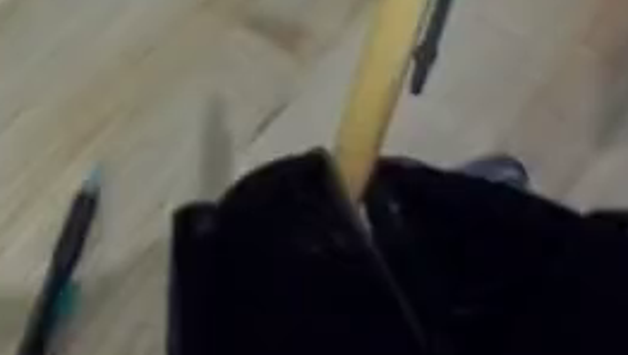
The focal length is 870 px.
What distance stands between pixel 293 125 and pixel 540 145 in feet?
0.415

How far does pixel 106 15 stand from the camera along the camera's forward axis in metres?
0.426

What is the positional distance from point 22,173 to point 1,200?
0.016m

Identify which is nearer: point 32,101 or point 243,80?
point 32,101

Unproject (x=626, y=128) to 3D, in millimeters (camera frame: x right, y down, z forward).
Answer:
(157, -27, 485)

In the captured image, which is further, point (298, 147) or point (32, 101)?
point (298, 147)

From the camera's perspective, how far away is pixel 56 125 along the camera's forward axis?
0.404 m

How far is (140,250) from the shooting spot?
1.315 feet

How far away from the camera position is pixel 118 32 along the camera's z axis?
0.425 m

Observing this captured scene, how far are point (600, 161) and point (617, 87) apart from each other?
44 mm

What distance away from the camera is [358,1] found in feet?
1.525

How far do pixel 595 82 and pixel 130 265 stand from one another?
0.262m

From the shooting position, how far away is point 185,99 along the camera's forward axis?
0.425 meters

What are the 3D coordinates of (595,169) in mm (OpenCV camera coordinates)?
(138, -6, 474)

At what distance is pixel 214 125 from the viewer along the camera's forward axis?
1.397ft

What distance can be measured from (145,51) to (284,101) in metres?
0.074

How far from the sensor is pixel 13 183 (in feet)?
1.286

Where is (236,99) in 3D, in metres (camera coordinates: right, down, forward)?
(-0.039, -0.038, 0.432)

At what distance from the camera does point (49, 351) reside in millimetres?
377

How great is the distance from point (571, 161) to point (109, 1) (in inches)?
9.72
